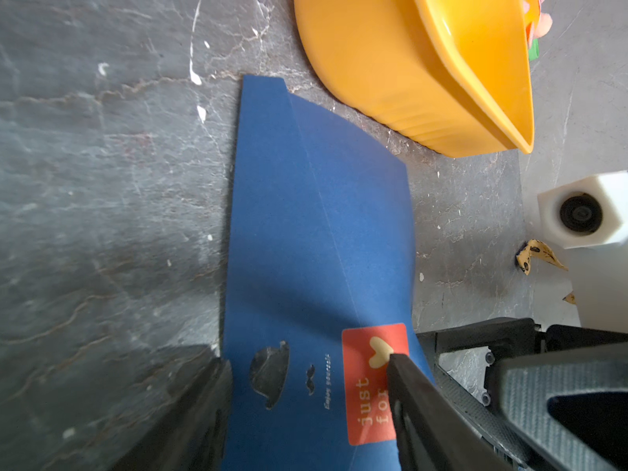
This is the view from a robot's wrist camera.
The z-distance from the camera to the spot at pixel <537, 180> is 52.9 cm.
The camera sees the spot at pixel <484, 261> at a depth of 33.3 cm.
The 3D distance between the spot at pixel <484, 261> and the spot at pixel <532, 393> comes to 29.4 cm.
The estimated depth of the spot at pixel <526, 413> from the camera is 7.8 cm.
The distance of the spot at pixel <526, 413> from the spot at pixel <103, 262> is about 12.9 cm.
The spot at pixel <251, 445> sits 9.0 cm from the camera.
